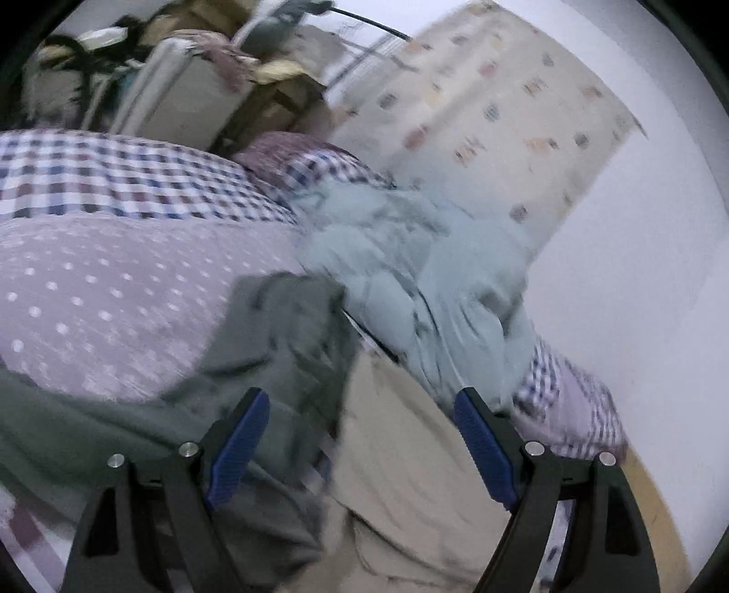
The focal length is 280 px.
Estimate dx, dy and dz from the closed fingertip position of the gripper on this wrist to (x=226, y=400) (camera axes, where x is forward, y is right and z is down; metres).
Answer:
(0.023, -0.082, 0.017)

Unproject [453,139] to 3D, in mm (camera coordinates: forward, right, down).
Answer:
(1012, 418, -786)

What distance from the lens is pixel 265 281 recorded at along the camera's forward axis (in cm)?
30.2

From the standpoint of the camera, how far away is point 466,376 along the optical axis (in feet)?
1.34

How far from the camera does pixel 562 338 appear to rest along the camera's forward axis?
106.8 centimetres

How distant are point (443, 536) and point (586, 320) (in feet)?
4.21

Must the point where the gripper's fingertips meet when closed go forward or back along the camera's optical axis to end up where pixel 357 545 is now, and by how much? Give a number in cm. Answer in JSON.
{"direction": "forward", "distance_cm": 3.7}

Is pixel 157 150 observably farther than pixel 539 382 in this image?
No

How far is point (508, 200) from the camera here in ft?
3.33

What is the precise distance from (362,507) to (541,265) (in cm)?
122.6

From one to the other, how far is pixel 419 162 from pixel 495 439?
49.43 inches

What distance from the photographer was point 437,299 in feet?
1.53

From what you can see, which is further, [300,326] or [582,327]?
[582,327]

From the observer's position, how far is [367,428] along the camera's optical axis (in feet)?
0.92

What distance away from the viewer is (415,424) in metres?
0.38

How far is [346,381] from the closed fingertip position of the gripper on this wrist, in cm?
20.2

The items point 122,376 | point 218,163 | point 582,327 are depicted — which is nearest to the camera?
point 122,376

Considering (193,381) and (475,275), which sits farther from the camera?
(475,275)

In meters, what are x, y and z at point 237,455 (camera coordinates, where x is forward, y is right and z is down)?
(0.074, -0.038, 0.044)

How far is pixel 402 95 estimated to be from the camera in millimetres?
1003

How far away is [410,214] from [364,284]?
0.863 ft

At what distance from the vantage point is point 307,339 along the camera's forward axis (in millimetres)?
256

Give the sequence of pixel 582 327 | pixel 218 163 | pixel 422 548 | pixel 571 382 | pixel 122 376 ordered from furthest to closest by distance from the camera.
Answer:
pixel 582 327
pixel 571 382
pixel 218 163
pixel 422 548
pixel 122 376

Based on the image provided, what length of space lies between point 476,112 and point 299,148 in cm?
87.4

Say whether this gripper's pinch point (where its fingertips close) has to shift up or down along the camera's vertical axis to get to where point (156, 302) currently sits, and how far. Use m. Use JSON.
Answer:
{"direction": "up", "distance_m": 0.047}

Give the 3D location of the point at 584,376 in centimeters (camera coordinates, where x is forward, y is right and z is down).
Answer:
(93.8, 101.8, 26.7)

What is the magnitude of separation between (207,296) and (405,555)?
333 millimetres
